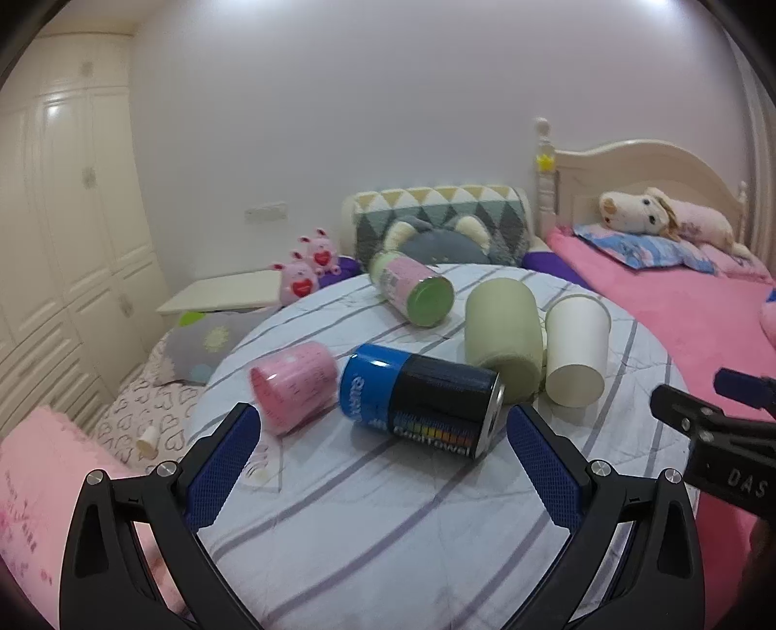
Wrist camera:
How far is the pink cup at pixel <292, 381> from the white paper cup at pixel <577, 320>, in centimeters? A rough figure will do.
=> 24 centimeters.
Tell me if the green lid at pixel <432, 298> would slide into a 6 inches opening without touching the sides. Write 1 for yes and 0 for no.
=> 1
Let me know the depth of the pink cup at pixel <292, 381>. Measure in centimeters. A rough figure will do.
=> 21 centimeters.
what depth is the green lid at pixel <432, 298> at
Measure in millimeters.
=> 337 millimeters.
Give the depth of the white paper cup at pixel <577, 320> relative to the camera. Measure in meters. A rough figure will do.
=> 0.22 meters.
